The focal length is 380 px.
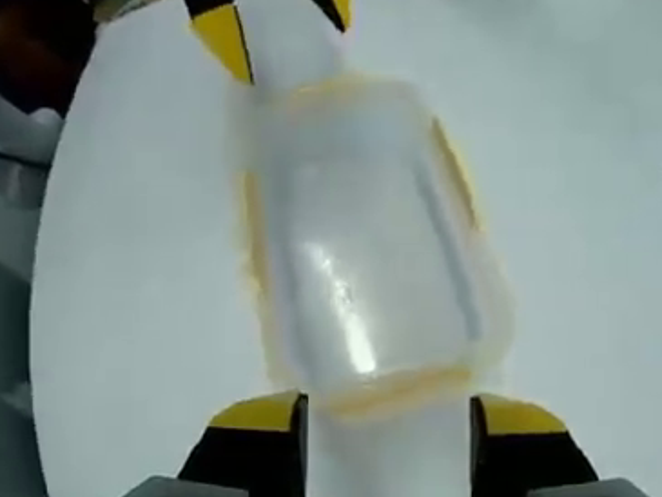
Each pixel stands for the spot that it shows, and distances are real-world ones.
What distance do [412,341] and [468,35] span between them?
309mm

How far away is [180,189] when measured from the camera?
28.9 centimetres

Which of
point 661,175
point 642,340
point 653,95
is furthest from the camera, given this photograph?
point 653,95

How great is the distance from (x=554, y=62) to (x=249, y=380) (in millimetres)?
389

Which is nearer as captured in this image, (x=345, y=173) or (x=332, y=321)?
(x=332, y=321)

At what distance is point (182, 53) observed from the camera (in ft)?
1.230

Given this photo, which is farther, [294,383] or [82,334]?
[82,334]

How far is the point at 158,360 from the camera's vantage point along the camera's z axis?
23.4cm

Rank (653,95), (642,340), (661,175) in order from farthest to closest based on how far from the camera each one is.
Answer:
(653,95), (661,175), (642,340)

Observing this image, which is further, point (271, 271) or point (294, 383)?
point (271, 271)

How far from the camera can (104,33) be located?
448 mm

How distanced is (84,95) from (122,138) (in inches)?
5.54

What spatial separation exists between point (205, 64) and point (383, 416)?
36.3cm

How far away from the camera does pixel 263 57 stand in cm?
34.6

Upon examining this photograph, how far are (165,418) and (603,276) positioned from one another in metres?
0.307

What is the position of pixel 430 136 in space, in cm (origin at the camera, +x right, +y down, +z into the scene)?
(7.6, -8.6, 28.0)

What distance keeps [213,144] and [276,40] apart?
0.143 metres

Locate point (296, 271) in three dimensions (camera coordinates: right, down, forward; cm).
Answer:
(-2.2, 1.5, 24.8)

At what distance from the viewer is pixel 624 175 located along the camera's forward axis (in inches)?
9.62

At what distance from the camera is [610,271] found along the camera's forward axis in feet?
0.708

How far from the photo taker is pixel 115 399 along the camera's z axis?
0.225 metres

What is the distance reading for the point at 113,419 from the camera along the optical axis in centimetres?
21.9

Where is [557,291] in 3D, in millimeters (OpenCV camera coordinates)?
(146, 30, 218)
